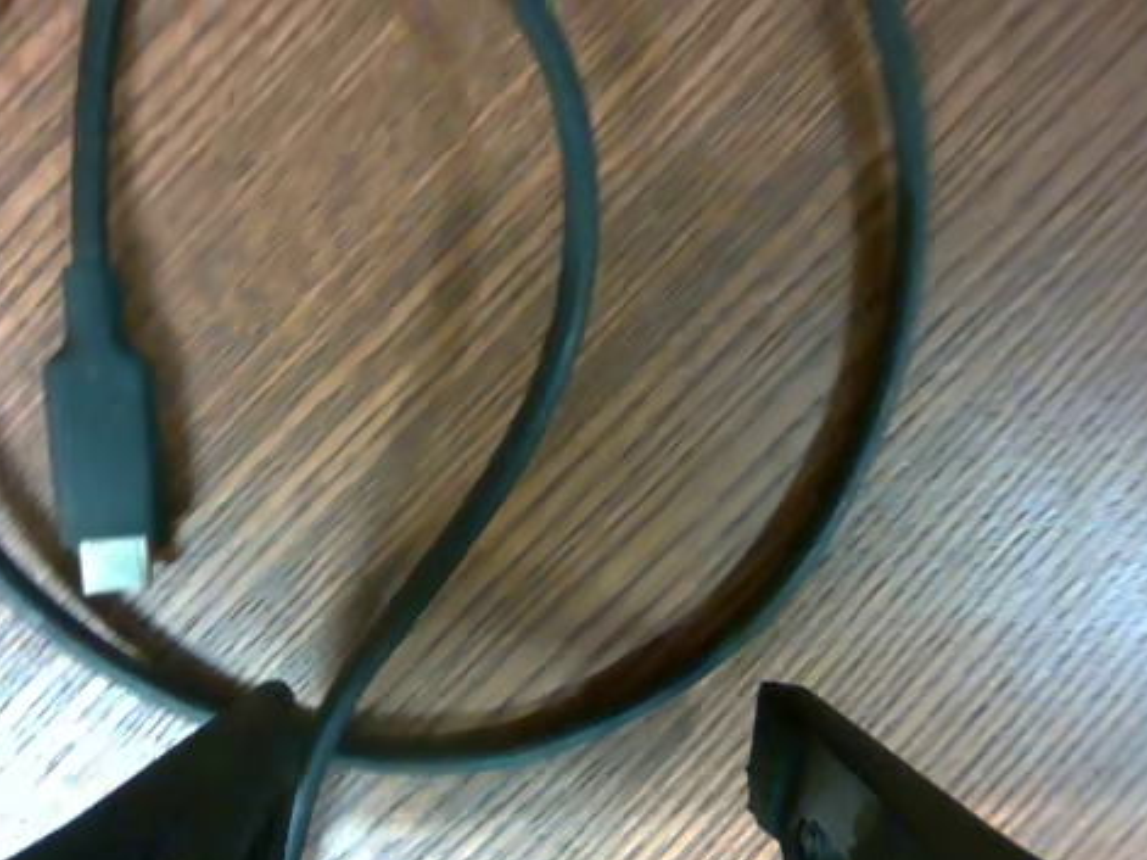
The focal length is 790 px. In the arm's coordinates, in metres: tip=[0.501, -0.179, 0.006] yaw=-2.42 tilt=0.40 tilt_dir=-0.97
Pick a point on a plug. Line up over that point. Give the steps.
Plug: pixel (103, 442)
Where the gripper would land: (531, 684)
Gap right in the picture ≈ -0.056 m
Gap up in the picture ≈ 0.033 m
Picture right, in the arm's axes = (cos(yaw), sin(yaw)) = (cos(-2.42), sin(-2.42)) = (-0.751, -0.661)
Picture up, in the arm's axes = (-sin(yaw), cos(yaw)) = (0.661, -0.751)
Move = gap right × picture right + gap up × picture up = -0.056 × (-0.751, -0.661) + 0.033 × (0.661, -0.751) = (0.064, 0.012) m
Target = tip + move = (0.501, -0.179) + (0.064, 0.012) = (0.565, -0.167) m
Length of the move = √(0.064² + 0.012²) = 0.065 m
Lined up already (within 0.02 m)? 0.065 ≥ 0.02, so no
